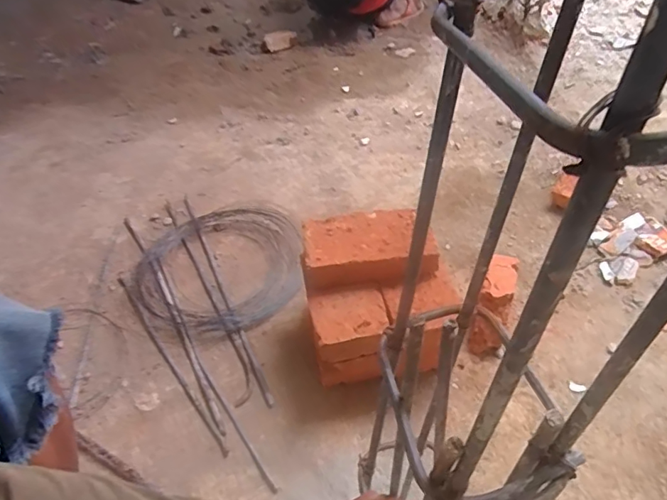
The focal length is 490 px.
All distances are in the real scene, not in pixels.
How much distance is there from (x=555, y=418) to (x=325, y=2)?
1.575 m

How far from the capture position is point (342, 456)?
0.701 m

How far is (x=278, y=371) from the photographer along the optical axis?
2.647 feet

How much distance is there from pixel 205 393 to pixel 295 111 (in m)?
0.816

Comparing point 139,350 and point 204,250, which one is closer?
point 139,350

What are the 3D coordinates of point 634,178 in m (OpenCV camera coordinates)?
(0.666, -0.158, 1.038)

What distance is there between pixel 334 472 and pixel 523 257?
0.536 m

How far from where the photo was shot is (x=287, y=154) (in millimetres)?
1217

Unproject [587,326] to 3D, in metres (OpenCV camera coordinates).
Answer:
(0.436, 0.131, 0.814)

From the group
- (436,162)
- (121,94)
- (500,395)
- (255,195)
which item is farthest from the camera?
(121,94)

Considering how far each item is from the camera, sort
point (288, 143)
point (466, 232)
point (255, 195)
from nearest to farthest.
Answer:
1. point (466, 232)
2. point (255, 195)
3. point (288, 143)

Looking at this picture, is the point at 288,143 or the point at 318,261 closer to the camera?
the point at 318,261

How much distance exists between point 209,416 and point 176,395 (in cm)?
7.1

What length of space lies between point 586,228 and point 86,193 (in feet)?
3.965

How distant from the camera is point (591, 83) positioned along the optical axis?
1286 millimetres

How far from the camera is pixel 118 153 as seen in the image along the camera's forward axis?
1.253 meters

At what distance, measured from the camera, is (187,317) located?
0.868 metres

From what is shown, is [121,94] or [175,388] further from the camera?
[121,94]

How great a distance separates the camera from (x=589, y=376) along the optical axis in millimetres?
747

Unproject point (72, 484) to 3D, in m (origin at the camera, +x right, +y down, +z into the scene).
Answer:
(-0.172, 0.155, 0.343)

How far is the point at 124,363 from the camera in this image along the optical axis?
838mm

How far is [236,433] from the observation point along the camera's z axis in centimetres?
73.7

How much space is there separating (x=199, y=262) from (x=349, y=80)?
2.408 feet
